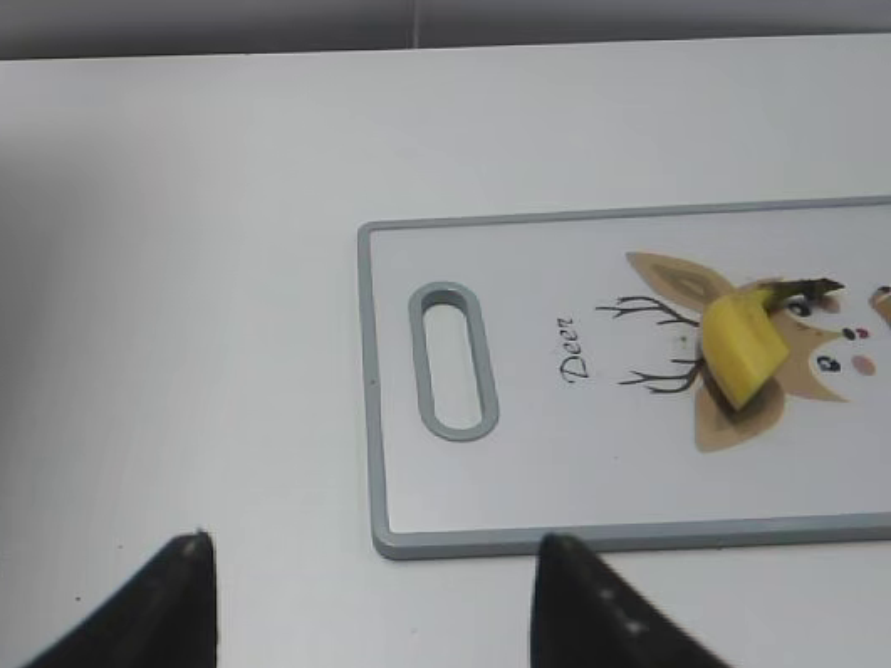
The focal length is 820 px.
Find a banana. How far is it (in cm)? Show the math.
Pixel: (744, 348)
Opposite edges: (730, 294), (787, 346)
Size in pixels = sqrt((787 - 730)^2 + (346 - 294)^2) = 77 px
Real size ≈ 4.0 cm
Distance from the camera = focal length * real size / size in pixels = 820 * 4.0 / 77 = 42.6 cm
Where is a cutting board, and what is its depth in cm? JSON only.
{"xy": [598, 435], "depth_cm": 41.1}
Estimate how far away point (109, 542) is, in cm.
38.5
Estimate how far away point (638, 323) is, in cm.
45.8
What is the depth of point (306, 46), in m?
0.685
